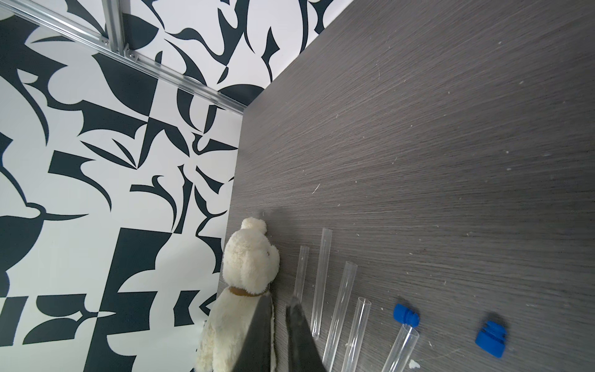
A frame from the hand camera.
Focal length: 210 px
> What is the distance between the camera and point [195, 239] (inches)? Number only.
27.4
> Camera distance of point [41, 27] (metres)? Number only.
0.533
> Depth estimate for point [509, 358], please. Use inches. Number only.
6.2
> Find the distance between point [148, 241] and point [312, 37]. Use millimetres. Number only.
692
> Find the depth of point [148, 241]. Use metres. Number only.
0.619
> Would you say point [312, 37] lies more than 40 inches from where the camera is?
nope
